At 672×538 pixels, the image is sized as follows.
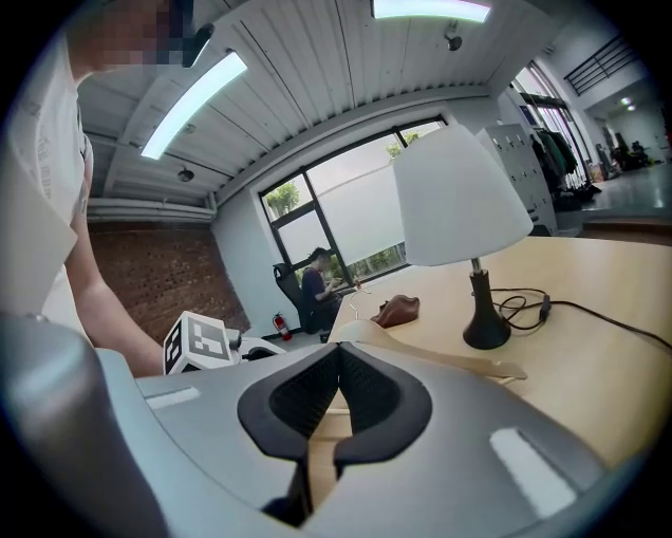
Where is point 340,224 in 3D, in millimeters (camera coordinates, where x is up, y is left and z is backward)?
(722, -76, -2527)

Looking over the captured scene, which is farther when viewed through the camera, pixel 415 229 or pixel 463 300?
pixel 463 300

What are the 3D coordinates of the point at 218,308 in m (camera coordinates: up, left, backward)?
(-0.666, 1.977, -2.307)

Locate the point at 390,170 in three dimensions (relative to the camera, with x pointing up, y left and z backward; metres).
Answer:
(1.588, -0.876, -2.245)

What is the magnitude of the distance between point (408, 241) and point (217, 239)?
11.416ft

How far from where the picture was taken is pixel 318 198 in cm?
250.4

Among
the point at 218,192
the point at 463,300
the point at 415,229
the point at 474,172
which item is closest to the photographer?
the point at 474,172

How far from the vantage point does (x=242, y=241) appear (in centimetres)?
258.8

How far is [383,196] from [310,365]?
2.68 meters

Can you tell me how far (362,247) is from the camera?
8.358 feet

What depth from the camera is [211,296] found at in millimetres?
2265

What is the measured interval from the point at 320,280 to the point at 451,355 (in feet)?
4.70

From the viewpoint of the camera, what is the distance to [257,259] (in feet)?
8.53

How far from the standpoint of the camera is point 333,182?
95.52 inches

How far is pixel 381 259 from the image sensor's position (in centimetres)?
257.4

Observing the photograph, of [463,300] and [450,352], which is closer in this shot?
[450,352]

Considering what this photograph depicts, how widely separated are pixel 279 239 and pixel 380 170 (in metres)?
2.08

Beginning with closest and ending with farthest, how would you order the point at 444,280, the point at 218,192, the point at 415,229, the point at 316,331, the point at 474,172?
the point at 474,172, the point at 415,229, the point at 444,280, the point at 316,331, the point at 218,192

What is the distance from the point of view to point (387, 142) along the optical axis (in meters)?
2.15

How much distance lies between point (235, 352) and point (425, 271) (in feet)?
2.73

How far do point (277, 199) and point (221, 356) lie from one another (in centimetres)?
296.3

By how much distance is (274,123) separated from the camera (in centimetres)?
153.7
